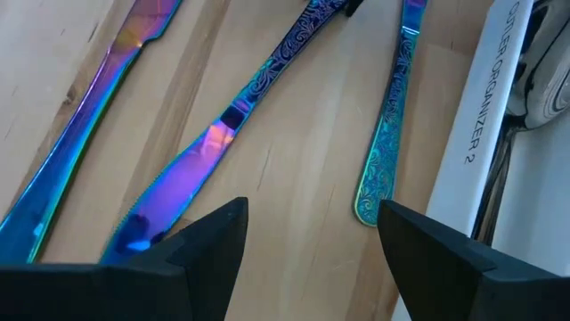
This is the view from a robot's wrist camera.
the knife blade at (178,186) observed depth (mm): 133
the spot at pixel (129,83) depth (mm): 140
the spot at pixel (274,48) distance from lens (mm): 156
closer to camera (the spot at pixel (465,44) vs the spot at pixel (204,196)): spot at pixel (204,196)
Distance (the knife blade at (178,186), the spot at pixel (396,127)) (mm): 115
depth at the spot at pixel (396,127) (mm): 154
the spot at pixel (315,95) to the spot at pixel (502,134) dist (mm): 103
